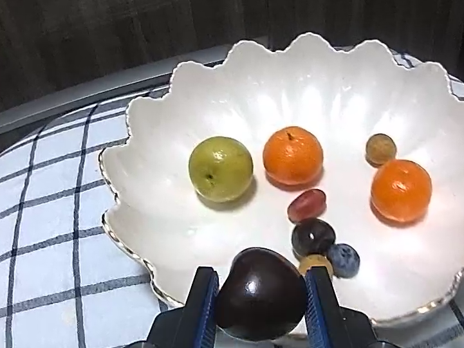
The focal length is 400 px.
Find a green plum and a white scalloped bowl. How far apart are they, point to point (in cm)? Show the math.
Green plum: at (220, 166), depth ~ 27.6 cm
White scalloped bowl: at (345, 96), depth ~ 35.6 cm
Gap across the image ~ 12.6 cm
Depth gap = 35.6 - 27.6 = 8.0 cm
Total distance = sqrt(gap across the image**2 + depth gap**2) = sqrt(12.6**2 + 8.0**2) = 14.9 cm
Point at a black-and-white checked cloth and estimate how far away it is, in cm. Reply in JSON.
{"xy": [31, 282], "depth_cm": 26.1}
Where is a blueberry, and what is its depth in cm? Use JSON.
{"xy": [345, 262], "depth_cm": 24.1}
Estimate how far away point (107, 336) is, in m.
0.232
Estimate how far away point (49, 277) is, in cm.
26.4
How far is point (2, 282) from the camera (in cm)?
25.9
